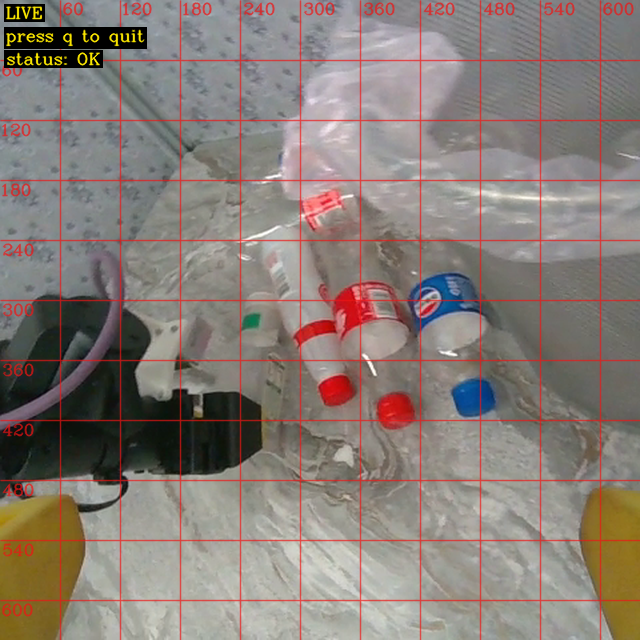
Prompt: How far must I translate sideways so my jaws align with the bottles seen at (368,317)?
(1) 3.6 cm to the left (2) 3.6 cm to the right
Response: 2

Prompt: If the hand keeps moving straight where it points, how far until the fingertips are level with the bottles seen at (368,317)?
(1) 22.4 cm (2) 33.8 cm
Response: 2

